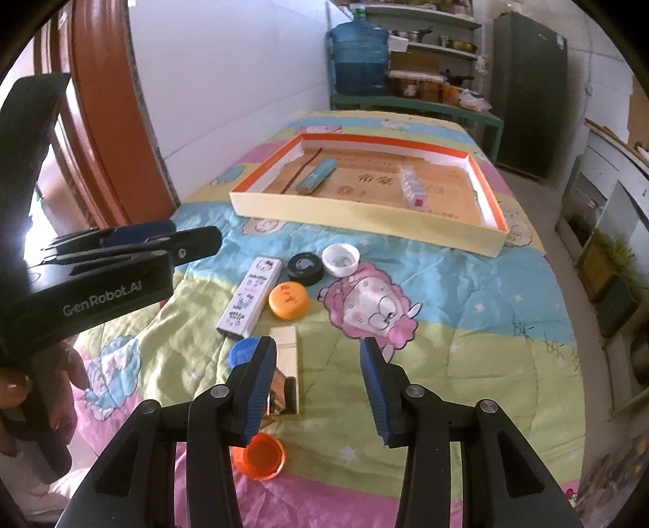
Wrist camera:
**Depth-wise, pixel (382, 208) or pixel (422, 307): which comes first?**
The closer one is pixel (422, 307).

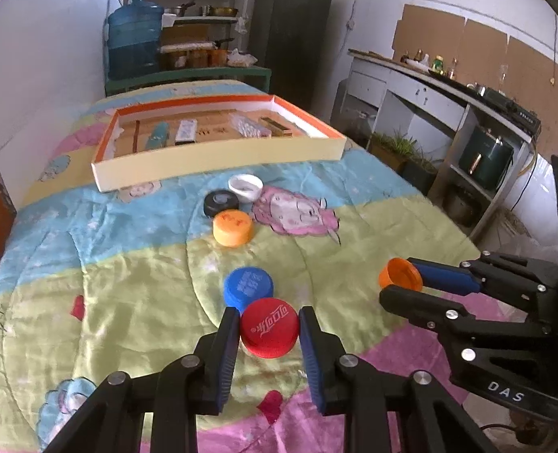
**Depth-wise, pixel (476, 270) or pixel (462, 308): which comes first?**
The closer one is pixel (462, 308).

